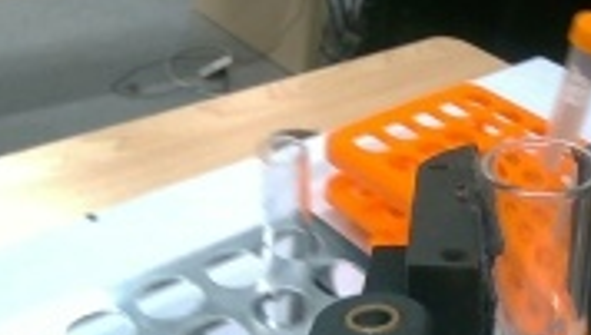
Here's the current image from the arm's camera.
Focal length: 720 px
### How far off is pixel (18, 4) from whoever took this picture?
I'd estimate 2.33 metres.

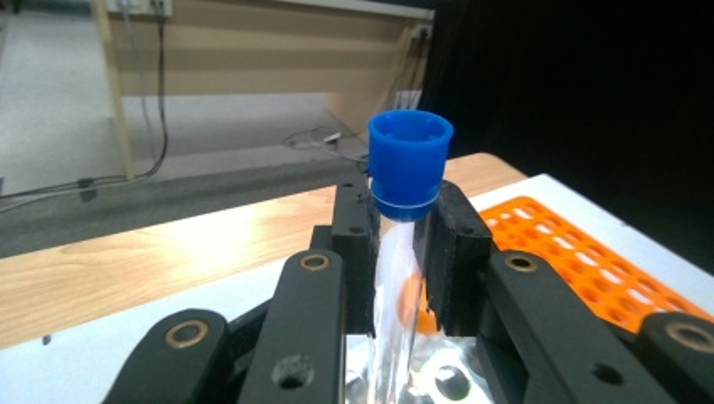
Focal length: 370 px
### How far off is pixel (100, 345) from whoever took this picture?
I'd estimate 0.22 metres.

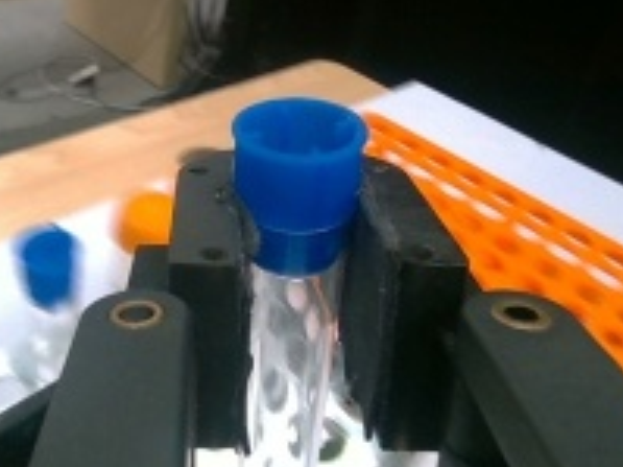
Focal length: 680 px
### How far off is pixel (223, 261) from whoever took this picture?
I'd estimate 0.08 metres.

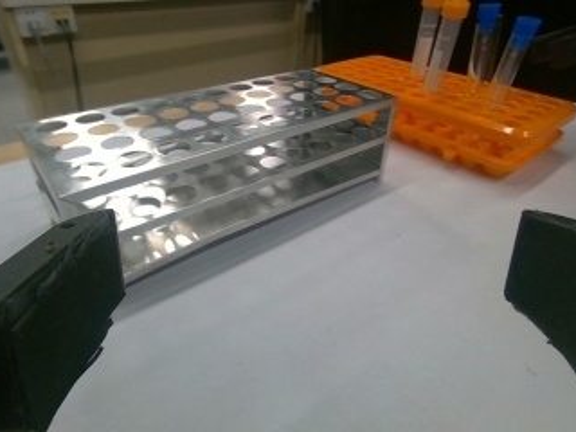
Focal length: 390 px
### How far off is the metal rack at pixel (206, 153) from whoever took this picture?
I'd estimate 0.21 metres.

